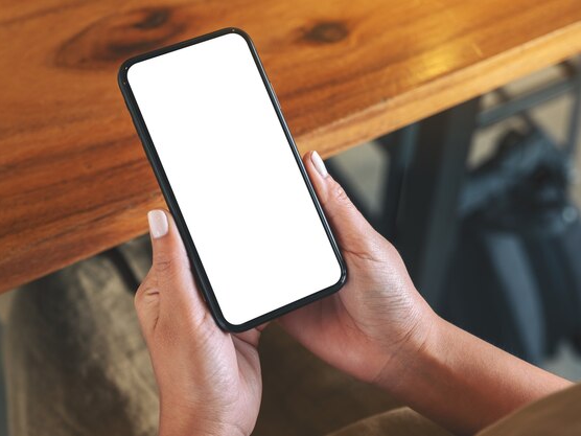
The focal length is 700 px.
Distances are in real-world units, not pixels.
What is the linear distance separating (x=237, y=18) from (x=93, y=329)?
11.2 inches

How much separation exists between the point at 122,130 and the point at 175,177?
0.06 meters

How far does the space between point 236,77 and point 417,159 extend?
0.40 metres

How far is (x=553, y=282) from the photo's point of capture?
110 cm

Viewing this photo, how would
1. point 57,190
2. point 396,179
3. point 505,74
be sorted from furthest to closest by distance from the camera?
1. point 396,179
2. point 505,74
3. point 57,190

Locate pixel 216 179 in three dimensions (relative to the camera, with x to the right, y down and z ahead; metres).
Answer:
(-0.05, -0.02, 0.45)

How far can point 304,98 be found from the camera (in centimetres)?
48

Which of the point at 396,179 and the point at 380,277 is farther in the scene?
the point at 396,179

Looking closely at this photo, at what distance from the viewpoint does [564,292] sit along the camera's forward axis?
1100mm

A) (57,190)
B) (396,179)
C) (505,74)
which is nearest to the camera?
(57,190)

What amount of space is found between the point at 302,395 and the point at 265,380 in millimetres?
33

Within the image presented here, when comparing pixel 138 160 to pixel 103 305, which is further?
pixel 103 305

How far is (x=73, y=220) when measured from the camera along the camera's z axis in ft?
1.40

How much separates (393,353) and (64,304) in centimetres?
29

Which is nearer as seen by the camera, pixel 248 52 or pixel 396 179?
pixel 248 52

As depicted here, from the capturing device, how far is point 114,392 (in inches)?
21.8

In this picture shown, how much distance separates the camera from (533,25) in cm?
52

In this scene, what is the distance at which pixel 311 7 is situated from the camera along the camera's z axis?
528 millimetres

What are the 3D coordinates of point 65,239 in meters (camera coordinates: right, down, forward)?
(-0.14, 0.01, 0.42)

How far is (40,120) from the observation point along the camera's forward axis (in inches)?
18.2

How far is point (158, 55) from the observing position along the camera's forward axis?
0.44 m

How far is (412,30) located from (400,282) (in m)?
0.19

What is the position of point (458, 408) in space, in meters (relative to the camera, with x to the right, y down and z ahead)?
(0.12, 0.13, 0.48)
